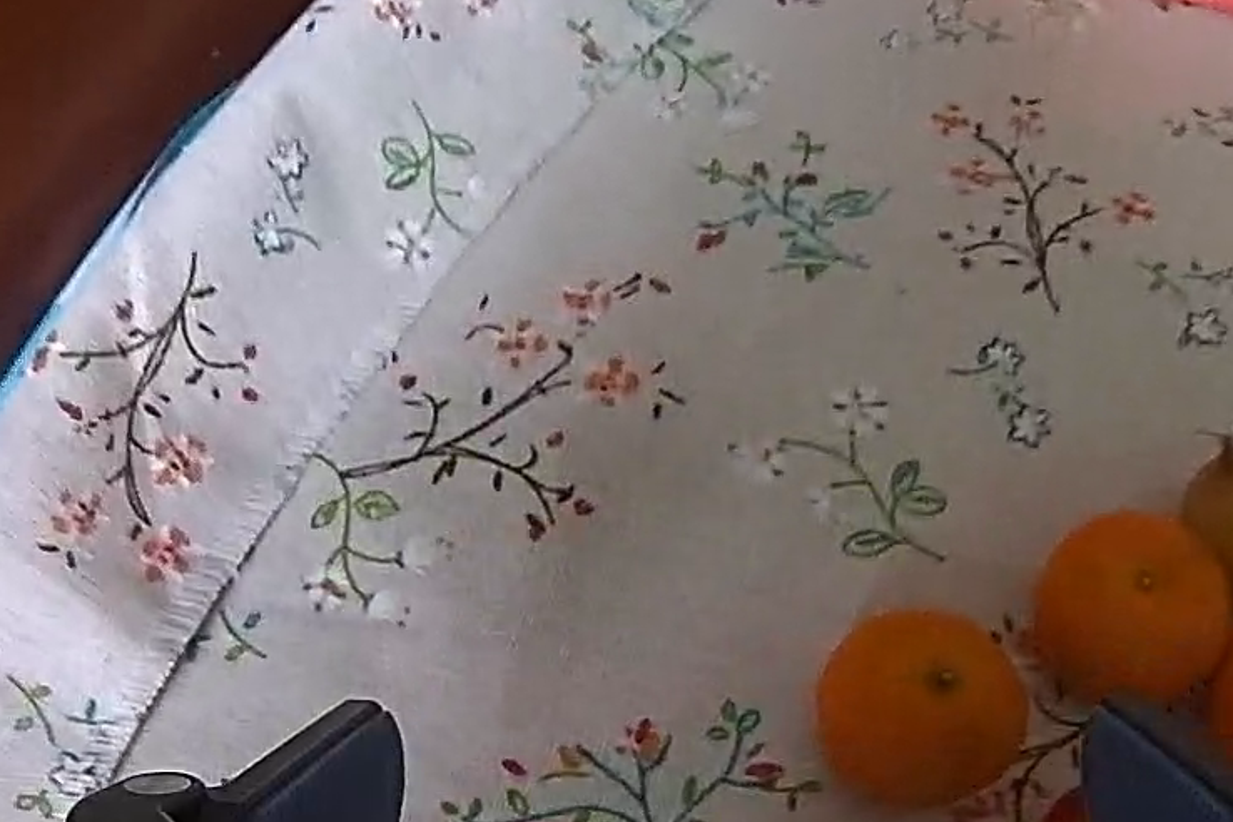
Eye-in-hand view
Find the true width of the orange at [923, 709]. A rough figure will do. 3 cm.
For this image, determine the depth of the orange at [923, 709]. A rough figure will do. 18 cm.
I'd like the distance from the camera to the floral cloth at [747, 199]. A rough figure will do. 26 cm.
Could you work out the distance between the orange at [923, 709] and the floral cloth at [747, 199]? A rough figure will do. 12 cm.
